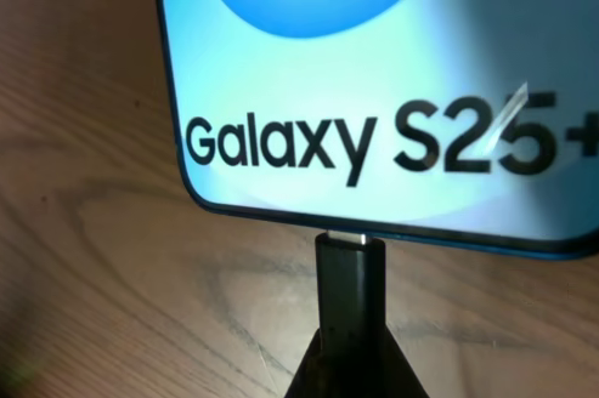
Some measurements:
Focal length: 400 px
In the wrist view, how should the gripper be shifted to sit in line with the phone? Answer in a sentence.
Correction is 0.6 in to the right and 2.4 in up.

